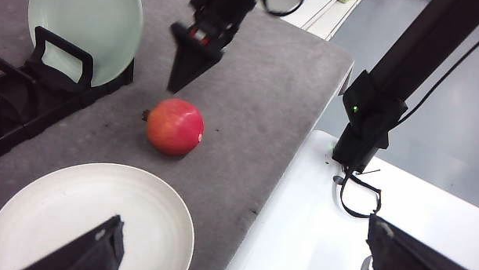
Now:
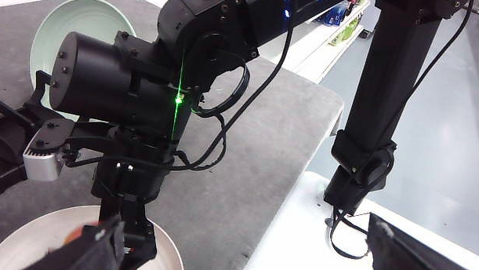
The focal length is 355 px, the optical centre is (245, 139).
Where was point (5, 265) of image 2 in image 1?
[14, 221]
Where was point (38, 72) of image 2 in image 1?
[37, 28]
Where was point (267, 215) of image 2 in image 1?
[275, 173]
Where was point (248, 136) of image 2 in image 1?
[254, 94]
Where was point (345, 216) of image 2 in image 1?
[353, 173]
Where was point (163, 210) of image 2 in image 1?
[171, 168]
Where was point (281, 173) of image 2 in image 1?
[288, 131]
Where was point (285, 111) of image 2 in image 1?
[293, 68]
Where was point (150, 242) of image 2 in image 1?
moved
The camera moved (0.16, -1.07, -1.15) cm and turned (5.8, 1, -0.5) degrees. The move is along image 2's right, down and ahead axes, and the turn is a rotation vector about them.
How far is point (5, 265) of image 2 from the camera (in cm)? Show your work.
Match in image 1: (14, 221)
Lens distortion: small
Without the rotation = (14, 221) rotated by (-5.8, -1, 0.5) degrees = (-3, 259)
Parallax in x = -3 - 5 = -8 px, too small to triangulate
Estimated depth: about 37.0 cm
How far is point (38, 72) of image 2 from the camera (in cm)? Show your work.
Match in image 1: (37, 28)
Lens distortion: small
Without the rotation = (37, 28) rotated by (-5.8, -1, 0.5) degrees = (35, 64)
Parallax in y = 64 - 72 = -8 px, too small to triangulate
Estimated depth: about 54.5 cm
